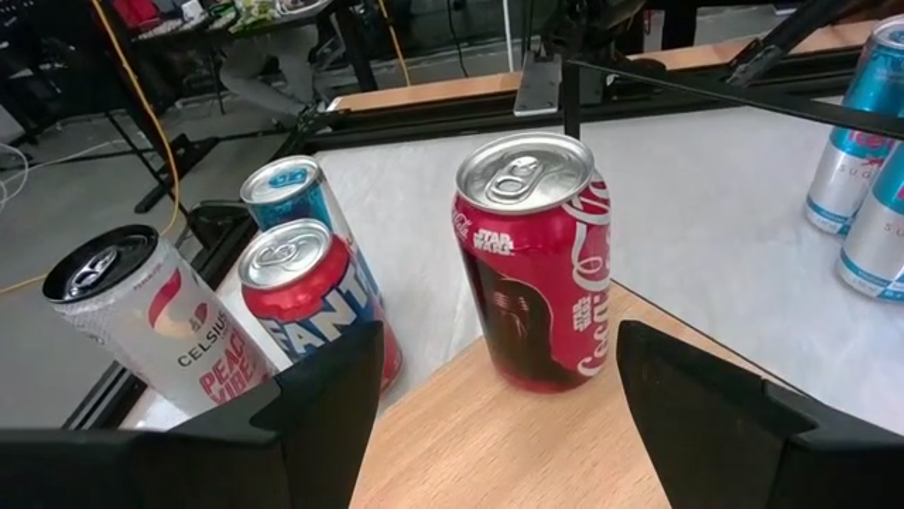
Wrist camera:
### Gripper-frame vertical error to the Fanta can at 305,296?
4.4 cm down

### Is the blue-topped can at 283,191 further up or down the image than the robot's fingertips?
Up

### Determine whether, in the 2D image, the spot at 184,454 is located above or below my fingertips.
Below

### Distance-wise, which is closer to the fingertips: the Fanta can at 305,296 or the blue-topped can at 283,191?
The Fanta can

